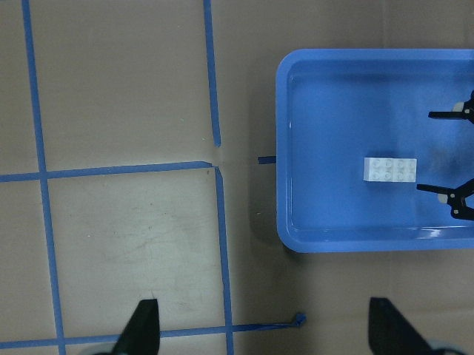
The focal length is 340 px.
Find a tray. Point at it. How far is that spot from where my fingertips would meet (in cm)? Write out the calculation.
Where the fingertips would meet: pixel (265, 301), depth: about 16.0 cm
Tray: pixel (351, 105), depth: about 47.6 cm
Ahead = object depth - fingertip depth = 47.6 - 16.0 = 31.6 cm
Right of the fingertips: about 14.3 cm
Down from the fingertips: about -15.8 cm
Distance = sqrt(ahead^2 + right^2 + down^2) = sqrt(31.6^2 + 14.3^2 + (-15.8)^2) = 38.1 cm
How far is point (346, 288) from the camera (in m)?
0.498
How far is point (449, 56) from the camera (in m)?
0.445
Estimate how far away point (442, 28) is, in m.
0.472
